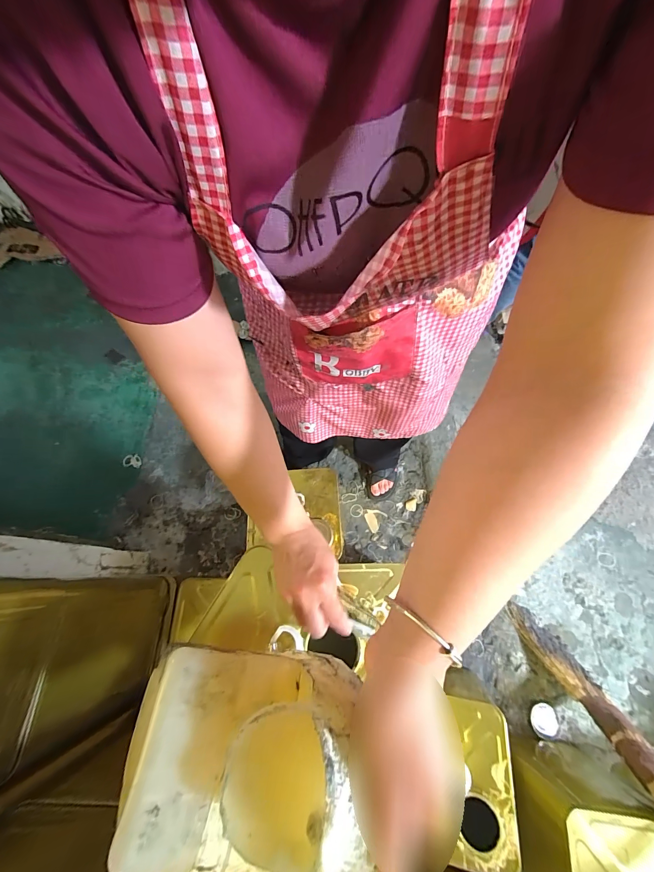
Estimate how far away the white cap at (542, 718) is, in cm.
91.6
